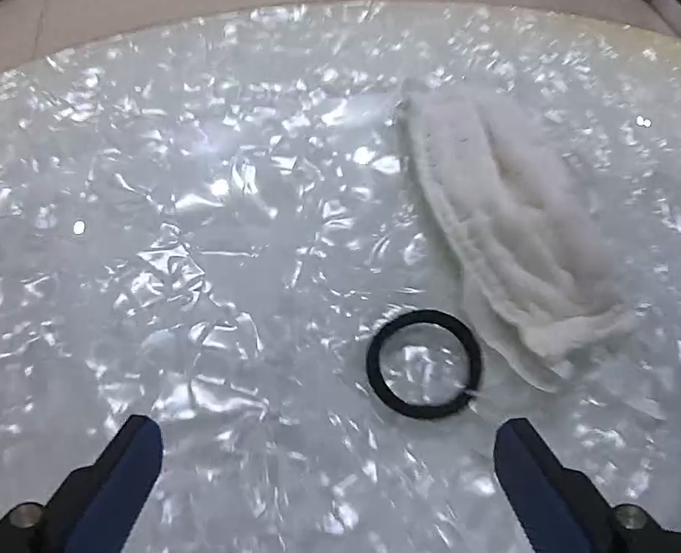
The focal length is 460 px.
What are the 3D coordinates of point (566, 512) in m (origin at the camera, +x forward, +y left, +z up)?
(0.072, -0.043, -0.044)

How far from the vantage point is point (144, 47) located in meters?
0.24

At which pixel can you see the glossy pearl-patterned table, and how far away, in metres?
(91, 253), 0.187 metres

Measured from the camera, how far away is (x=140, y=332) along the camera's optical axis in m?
0.18

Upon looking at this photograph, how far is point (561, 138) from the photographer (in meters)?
0.26

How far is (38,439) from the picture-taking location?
0.494ft

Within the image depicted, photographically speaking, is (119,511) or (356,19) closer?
(119,511)

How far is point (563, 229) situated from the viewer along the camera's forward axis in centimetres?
19.8

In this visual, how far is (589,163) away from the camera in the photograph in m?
0.26

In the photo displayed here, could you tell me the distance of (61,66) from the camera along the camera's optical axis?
0.23 meters

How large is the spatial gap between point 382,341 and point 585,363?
0.11 m

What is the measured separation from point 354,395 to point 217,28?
236 mm

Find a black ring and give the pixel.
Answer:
(421, 363)

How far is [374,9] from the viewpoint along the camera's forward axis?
0.947 feet

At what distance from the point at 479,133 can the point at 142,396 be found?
0.20 metres

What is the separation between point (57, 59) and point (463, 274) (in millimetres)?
278

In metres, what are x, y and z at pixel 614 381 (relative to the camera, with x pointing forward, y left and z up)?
(0.199, -0.139, -0.052)

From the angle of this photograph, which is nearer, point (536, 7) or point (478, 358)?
point (478, 358)

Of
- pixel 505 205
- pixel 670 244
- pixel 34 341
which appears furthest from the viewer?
pixel 670 244
